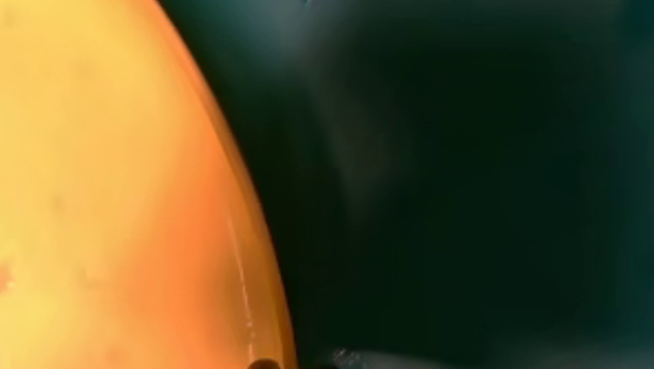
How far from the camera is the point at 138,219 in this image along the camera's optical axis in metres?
0.11

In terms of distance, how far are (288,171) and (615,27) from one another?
0.05m

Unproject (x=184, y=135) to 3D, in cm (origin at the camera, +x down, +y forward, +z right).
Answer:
(-0.7, 10.8, -2.2)

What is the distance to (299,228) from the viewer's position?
0.355ft

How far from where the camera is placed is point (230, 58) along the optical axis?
0.344 ft

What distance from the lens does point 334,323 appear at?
4.34 inches

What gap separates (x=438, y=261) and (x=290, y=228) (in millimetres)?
22

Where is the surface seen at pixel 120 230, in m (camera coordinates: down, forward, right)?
(0.007, 0.114, -0.033)

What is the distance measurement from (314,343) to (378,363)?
0.033 ft

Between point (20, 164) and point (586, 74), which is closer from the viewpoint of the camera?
point (586, 74)

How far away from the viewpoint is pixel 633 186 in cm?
9.7

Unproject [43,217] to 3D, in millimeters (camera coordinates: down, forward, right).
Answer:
(5, 117, -47)

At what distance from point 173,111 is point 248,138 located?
0.48 inches

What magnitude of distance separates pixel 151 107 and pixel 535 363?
0.07m

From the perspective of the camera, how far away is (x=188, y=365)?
117mm

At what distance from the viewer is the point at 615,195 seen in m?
0.10

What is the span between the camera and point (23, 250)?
0.12 metres

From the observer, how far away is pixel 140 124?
10.9cm

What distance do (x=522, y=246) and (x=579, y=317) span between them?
1.3 centimetres
